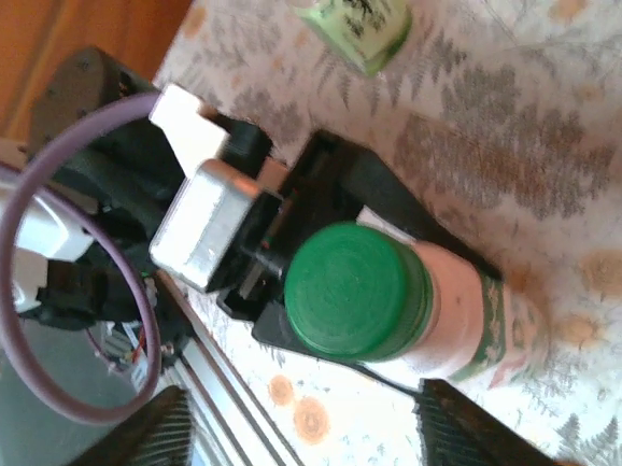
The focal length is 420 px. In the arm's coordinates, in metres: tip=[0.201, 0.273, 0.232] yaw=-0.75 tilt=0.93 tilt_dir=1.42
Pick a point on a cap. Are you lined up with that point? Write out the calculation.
Cap: at (356, 288)
Spot straight below the gripper: (512, 379)
Offset right in the image: about 0.005 m (measured in the arm's xy plane; from this camera angle, the point appears left of the landing spot)
Offset up in the image: about 0.028 m
Image right, in the arm's axes = (cos(yaw), sin(yaw)) = (cos(-0.75), sin(-0.75)) = (0.732, -0.682)
Image up, in the arm's axes = (-sin(yaw), cos(yaw)) = (0.682, 0.732)
Move = offset right * image right + offset up * image up = 0.005 * (0.732, -0.682) + 0.028 * (0.682, 0.732) = (0.023, 0.017) m
New position = tip + move = (0.201, 0.273) + (0.023, 0.017) = (0.224, 0.290) m
Length of the move = sqrt(0.023^2 + 0.017^2) = 0.029 m
Lined up (within 0.02 m)? 0.029 >= 0.02, so no
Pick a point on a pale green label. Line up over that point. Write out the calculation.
Pale green label: at (356, 27)
Spot straight below the gripper: (512, 379)
Offset right in the image: about -0.053 m
Offset up in the image: about 0.240 m
Image right, in the arm's axes = (cos(yaw), sin(yaw)) = (cos(-0.75), sin(-0.75)) = (0.732, -0.682)
Image up, in the arm's axes = (-sin(yaw), cos(yaw)) = (0.682, 0.732)
Move = offset right * image right + offset up * image up = -0.053 * (0.732, -0.682) + 0.240 * (0.682, 0.732) = (0.125, 0.212) m
New position = tip + move = (0.201, 0.273) + (0.125, 0.212) = (0.326, 0.485) m
Length of the move = sqrt(0.125^2 + 0.212^2) = 0.246 m
Lined up before the move (within 0.02 m)? 0.246 >= 0.02, so no
